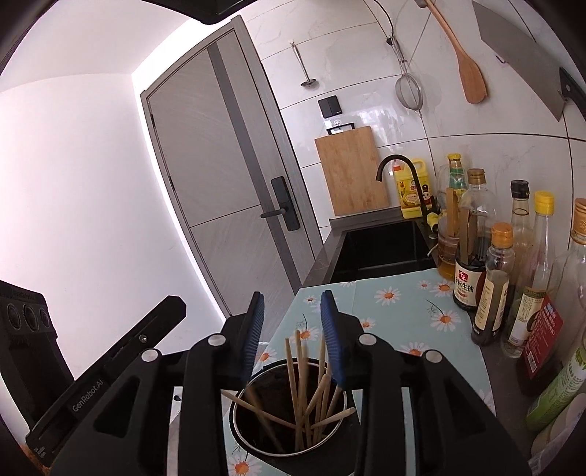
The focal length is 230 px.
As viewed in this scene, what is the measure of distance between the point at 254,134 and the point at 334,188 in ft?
1.592

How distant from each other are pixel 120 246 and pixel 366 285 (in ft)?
4.268

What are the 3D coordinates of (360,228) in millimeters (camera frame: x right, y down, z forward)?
(298, -63, 930)

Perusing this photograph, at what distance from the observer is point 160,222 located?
4.386ft

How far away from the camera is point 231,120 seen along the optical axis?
40.57 inches

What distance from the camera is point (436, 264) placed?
503 millimetres

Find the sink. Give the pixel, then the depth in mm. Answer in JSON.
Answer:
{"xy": [381, 256], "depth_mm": 938}

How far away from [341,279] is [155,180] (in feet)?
4.512

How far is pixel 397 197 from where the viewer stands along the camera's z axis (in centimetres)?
89.3

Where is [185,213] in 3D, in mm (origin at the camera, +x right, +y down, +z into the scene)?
(-704, -203, 1390)

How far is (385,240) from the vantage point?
2.986 ft

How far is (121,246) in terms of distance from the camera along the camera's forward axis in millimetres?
1057

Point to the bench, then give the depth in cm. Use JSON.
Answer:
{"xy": [403, 311], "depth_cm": 40.8}

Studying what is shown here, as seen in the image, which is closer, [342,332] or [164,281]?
[342,332]

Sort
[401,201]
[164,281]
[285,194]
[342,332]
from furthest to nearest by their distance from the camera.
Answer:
[164,281] → [285,194] → [401,201] → [342,332]

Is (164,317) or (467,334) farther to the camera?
(467,334)

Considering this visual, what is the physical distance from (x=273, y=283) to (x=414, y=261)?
0.833m

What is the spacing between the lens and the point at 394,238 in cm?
89.2

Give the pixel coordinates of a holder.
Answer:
[293, 450]

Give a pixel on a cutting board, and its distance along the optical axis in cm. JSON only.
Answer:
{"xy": [352, 172], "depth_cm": 91.3}

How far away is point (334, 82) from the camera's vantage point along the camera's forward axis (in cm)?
78.0
